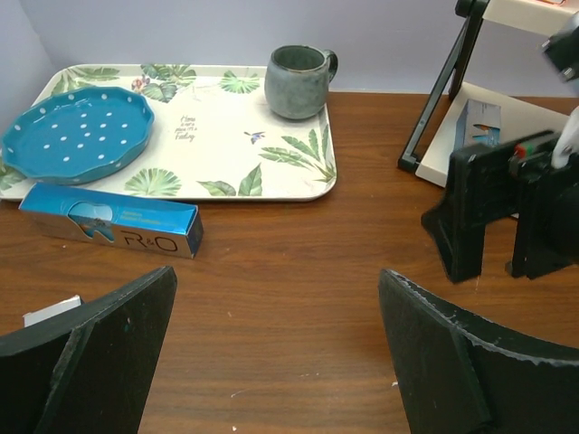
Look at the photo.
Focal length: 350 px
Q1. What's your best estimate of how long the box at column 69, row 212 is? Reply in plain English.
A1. From one end to the other, the box at column 69, row 212 is roughly 194 millimeters.

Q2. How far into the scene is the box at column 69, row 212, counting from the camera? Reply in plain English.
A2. The z-distance from the camera to the box at column 69, row 212 is 371 millimeters.

